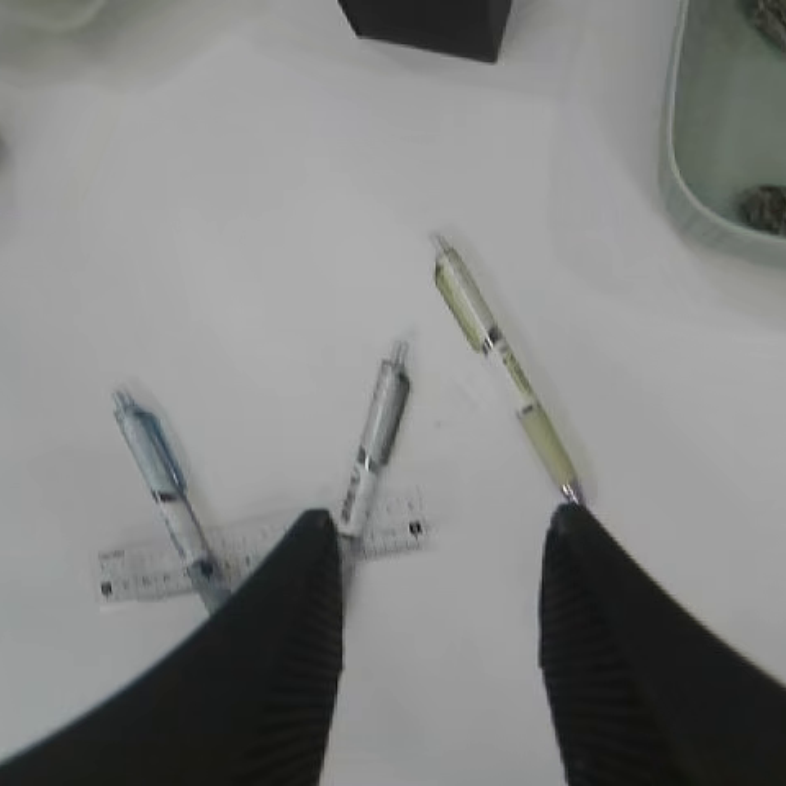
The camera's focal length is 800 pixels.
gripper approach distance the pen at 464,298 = 252 mm
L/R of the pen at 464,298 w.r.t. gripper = Right
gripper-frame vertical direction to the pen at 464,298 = Down
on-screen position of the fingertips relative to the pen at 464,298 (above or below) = Below
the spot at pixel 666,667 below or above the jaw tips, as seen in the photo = Below
